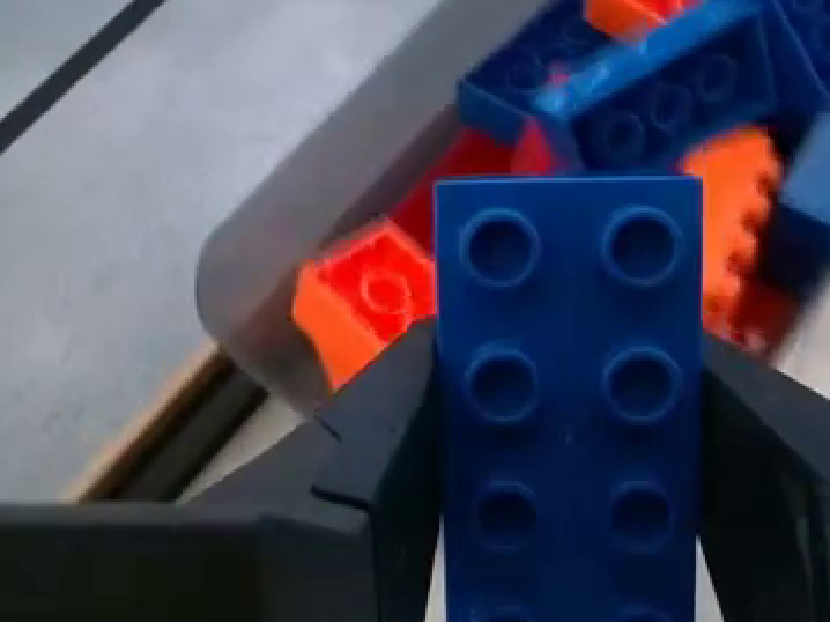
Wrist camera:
Would a gripper starting at the right edge of the image have less or more risk of hitting the orange brick at (736, 165) than one at the left edge?
more
Rejecting the object shown higher in the frame, which of the orange brick at (736, 165) or the orange block at (366, 287) would be chosen?
the orange block
If you widened the canvas to add room next to the orange block at (366, 287) on the side away from the blue block at (567, 253), which edge would you extend, right or left?
left
In a mirror-image copy of the picture, is the orange block at (366, 287) farther left than the orange brick at (736, 165)?
no
From which side should air be blown at the long blue brick at (680, 84) to move it away from the photo's middle, left or right?
left
